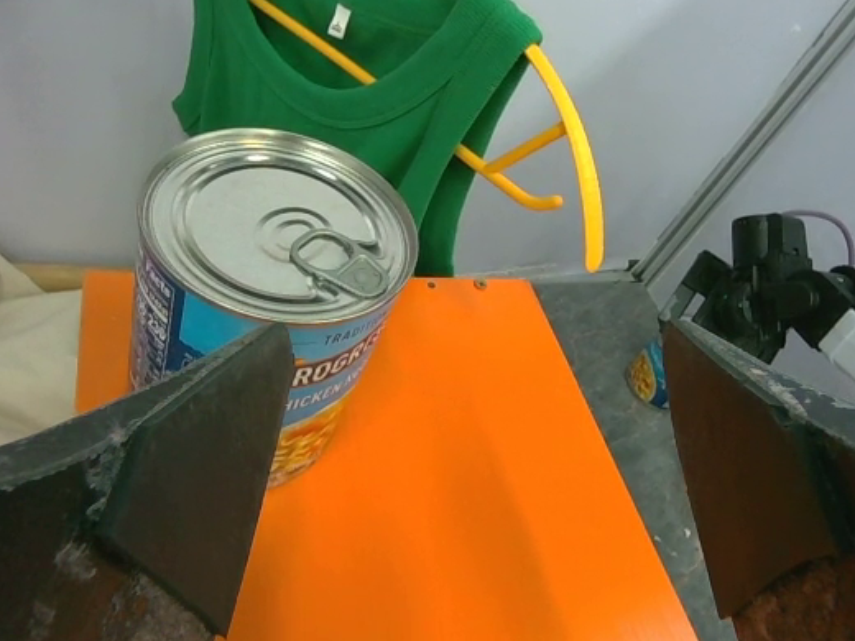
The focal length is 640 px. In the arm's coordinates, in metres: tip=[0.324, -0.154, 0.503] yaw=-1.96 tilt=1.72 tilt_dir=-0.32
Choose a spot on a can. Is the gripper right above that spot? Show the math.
Can: pixel (267, 224)
Spot straight below the gripper: (327, 577)
Offset right in the image ≈ -0.056 m
Offset up in the image ≈ 0.057 m
Image right, in the arm's axes = (cos(yaw), sin(yaw)) = (cos(-1.96), sin(-1.96)) = (-0.379, -0.925)
Image up, in the arm's axes = (-sin(yaw), cos(yaw)) = (0.925, -0.379)
Move = offset right × image right + offset up × image up = -0.056 × (-0.379, -0.925) + 0.057 × (0.925, -0.379) = (0.074, 0.030) m
Target = tip + move = (0.324, -0.154) + (0.074, 0.030) = (0.398, -0.124) m
Distance to move = √(0.074² + 0.030²) = 0.080 m
Lined up (within 0.02 m)? 0.080 ≥ 0.02, so no
